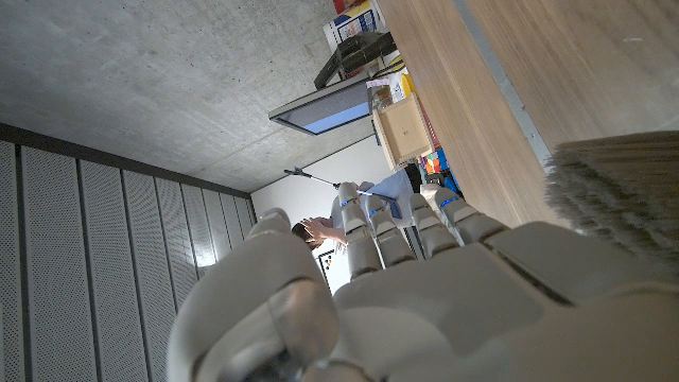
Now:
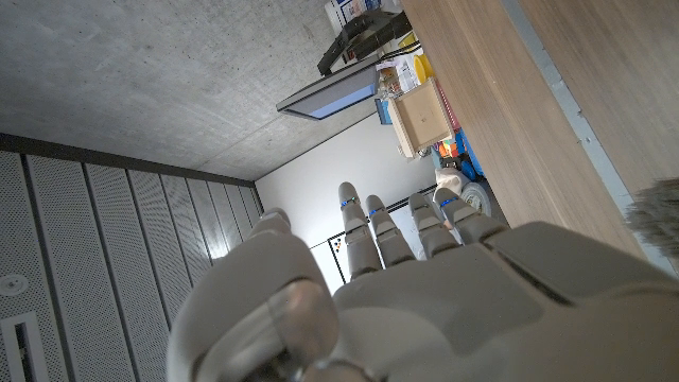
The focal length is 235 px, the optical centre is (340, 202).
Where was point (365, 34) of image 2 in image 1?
[356, 52]
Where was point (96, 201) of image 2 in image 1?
[85, 197]
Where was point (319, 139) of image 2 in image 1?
[317, 156]
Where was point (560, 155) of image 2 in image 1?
[513, 155]
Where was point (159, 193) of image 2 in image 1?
[152, 197]
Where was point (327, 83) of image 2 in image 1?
[319, 95]
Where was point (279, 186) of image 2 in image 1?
[275, 199]
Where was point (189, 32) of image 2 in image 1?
[193, 42]
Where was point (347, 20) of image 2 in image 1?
[342, 40]
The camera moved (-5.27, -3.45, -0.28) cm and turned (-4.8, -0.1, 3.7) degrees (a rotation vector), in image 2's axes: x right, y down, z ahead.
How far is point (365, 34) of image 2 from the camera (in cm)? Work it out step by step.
Same point in image 1: (356, 52)
Lens distortion: small, but non-square pixels can throw off triangulation
Depth by eye ≈ 79.6 cm
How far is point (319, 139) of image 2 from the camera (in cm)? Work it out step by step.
Same point in image 1: (317, 156)
Lens distortion: small
With the camera's turn undone = (317, 156) rotated by (4.8, 0.1, -3.7) degrees = (313, 137)
Parallax in x = 313 - 319 = -6 px, too small to triangulate
Depth by eye ≈ 238.5 cm
